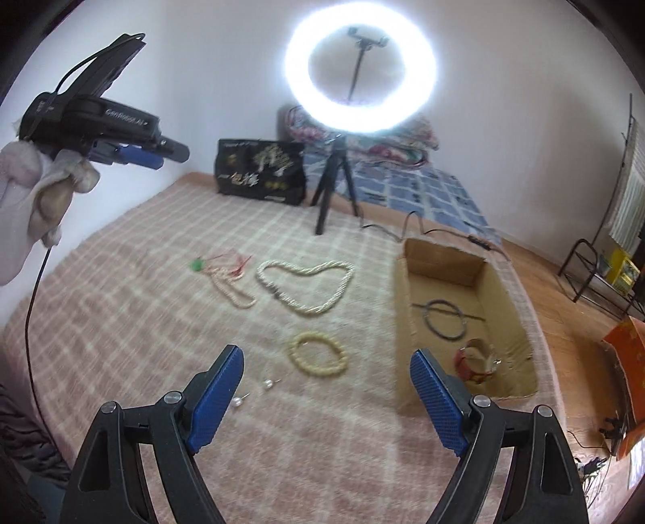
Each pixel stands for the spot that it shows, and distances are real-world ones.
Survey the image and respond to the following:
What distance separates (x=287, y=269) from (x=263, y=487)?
11.77 inches

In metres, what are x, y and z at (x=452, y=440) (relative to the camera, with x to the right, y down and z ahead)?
(0.044, 0.055, 0.064)

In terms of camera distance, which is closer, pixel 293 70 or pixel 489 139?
pixel 293 70

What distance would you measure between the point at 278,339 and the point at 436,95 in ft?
5.528

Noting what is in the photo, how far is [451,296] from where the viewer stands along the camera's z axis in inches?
14.48

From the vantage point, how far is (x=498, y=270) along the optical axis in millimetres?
469

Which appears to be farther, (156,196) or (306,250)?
(156,196)

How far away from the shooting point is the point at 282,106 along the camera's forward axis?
1.036 metres

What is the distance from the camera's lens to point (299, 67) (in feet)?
1.089

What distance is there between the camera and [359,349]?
0.925 feet

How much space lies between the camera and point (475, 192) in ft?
4.721

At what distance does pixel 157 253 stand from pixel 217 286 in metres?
0.156

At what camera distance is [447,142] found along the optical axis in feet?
4.280

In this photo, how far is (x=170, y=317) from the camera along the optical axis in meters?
0.275

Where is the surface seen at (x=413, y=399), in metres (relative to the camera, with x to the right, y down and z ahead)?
(0.080, 0.108, 0.196)

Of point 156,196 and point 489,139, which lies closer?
point 156,196

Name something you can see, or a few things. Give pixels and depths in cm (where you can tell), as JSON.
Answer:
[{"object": "blue patchwork cover", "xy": [423, 190], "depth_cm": 90.5}, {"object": "box", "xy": [504, 290], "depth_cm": 30.7}, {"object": "lit ring light", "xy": [361, 69]}]

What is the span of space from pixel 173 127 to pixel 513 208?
201.5 centimetres
